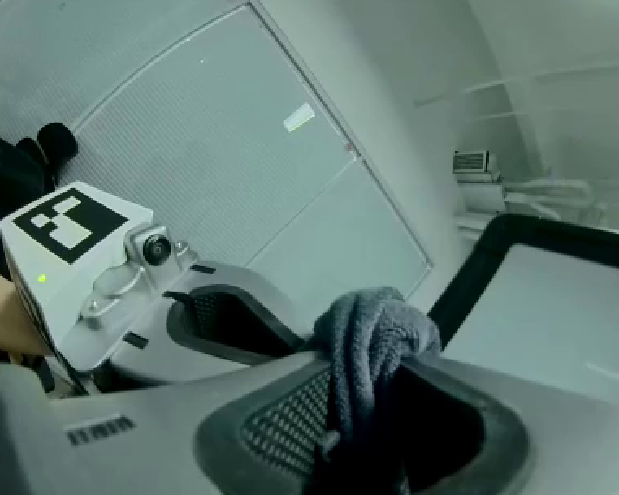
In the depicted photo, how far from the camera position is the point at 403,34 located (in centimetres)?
124.1

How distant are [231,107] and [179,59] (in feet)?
1.216

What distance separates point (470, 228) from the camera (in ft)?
5.756

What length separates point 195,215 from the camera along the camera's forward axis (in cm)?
123.2

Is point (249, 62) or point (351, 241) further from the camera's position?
point (351, 241)

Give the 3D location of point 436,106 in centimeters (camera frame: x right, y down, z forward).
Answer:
(89.4, -105.2, 147.7)

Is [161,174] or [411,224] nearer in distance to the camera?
[161,174]

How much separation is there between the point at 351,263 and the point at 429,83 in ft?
4.667

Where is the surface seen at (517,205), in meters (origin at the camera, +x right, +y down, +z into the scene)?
(1.536, -0.307, 1.405)

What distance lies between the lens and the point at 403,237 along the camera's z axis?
1.697 m

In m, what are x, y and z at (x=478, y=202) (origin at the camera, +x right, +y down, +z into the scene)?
(1.392, -0.375, 1.709)

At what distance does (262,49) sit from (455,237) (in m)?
1.987

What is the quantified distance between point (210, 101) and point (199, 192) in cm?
45.3

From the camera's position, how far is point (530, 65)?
1.002 metres

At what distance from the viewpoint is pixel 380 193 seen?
154.5 centimetres

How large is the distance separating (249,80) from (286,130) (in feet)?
1.082

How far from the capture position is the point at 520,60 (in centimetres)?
103.7

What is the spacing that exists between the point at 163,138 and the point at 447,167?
1.891m

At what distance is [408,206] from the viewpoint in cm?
164.3

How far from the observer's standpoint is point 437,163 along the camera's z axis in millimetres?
1631

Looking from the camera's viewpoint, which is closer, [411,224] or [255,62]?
[255,62]
